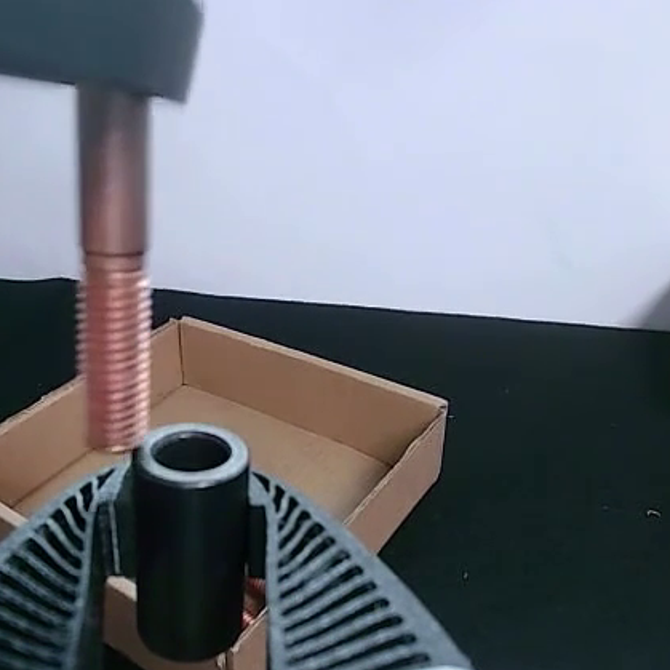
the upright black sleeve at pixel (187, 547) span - 4 cm.
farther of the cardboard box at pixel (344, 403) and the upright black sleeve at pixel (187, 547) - The cardboard box.
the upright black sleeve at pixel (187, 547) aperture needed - 2 cm.
